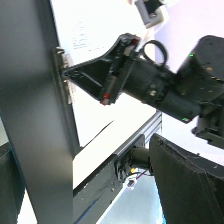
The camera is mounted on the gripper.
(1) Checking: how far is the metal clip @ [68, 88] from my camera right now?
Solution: 14.1 inches
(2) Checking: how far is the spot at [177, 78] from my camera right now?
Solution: 10.3 inches
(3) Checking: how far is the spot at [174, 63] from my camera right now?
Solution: 31.3 inches
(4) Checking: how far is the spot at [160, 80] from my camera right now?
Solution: 11.0 inches
